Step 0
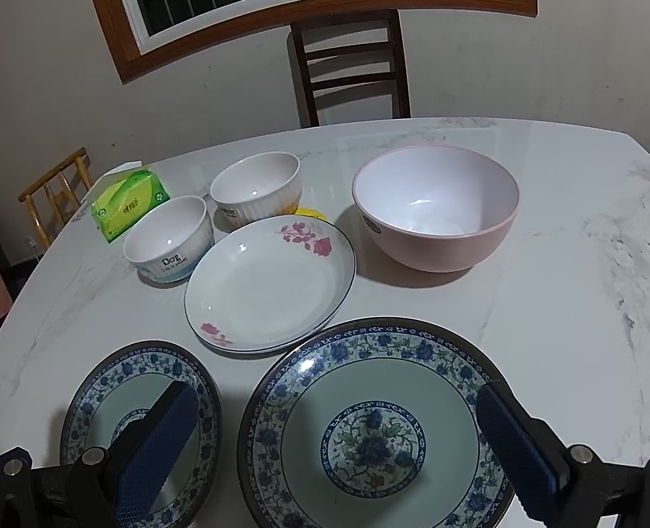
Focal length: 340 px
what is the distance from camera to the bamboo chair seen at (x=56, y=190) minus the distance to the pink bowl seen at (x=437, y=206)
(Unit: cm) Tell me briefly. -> 82.5 centimetres, approximately.
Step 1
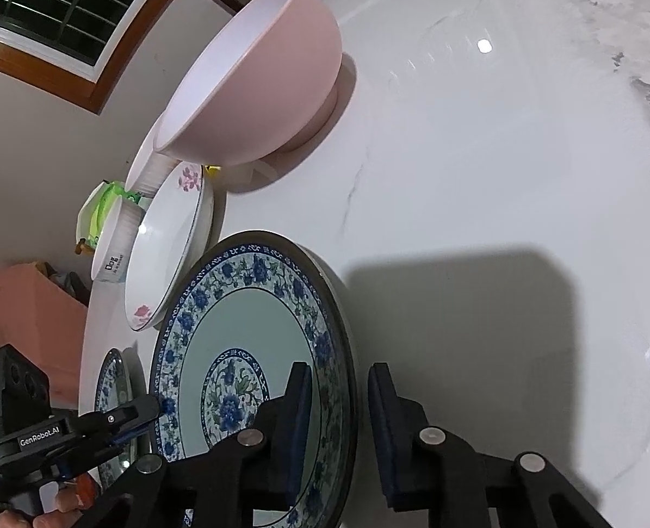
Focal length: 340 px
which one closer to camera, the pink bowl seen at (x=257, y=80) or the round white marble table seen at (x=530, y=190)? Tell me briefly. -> The round white marble table sits closer.
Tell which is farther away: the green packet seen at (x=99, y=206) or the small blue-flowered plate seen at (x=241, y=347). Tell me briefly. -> The green packet is the farther one.
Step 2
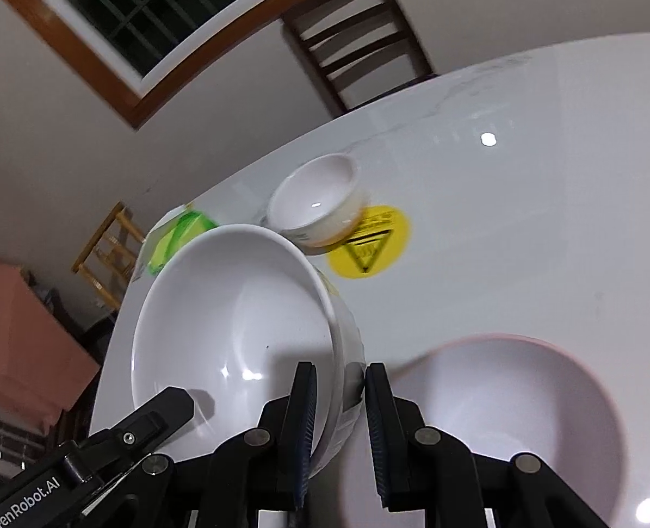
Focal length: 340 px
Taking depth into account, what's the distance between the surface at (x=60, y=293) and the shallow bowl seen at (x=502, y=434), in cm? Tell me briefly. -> It's about 262.8 centimetres.
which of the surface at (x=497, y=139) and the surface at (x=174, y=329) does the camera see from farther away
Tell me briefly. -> I think the surface at (x=497, y=139).
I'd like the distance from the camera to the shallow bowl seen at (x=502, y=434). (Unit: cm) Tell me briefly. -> Close to 18.0 centimetres.
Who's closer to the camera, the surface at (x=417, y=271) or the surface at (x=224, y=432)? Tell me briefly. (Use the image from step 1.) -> That's the surface at (x=417, y=271).
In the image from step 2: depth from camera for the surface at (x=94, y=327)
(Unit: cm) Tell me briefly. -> Roughly 215.4 centimetres from the viewpoint.
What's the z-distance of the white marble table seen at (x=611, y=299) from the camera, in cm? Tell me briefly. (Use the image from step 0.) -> Maybe 24.5 centimetres.
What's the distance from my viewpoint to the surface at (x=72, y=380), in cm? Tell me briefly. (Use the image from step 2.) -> Maybe 163.1 centimetres.
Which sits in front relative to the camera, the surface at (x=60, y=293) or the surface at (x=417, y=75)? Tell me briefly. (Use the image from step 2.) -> The surface at (x=417, y=75) is closer.
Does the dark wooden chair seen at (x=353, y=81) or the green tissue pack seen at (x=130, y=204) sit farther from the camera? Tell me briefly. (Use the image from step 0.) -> That's the dark wooden chair.
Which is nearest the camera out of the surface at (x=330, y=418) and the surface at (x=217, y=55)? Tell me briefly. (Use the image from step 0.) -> The surface at (x=330, y=418), I think.
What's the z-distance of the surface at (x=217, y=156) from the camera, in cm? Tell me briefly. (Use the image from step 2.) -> It's roughly 122.4 centimetres from the lens.
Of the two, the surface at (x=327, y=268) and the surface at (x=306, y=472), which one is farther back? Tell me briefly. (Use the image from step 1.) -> The surface at (x=327, y=268) is farther.
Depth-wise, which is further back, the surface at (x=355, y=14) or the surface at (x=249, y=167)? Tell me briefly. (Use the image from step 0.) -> The surface at (x=355, y=14) is farther.
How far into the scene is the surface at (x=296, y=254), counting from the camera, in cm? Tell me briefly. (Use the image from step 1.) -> The surface at (x=296, y=254) sits about 15.1 centimetres away.
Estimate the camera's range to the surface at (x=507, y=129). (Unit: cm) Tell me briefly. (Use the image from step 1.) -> Roughly 12.4 centimetres from the viewpoint.
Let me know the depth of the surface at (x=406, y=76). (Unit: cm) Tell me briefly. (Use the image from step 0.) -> Close to 98.2 centimetres.
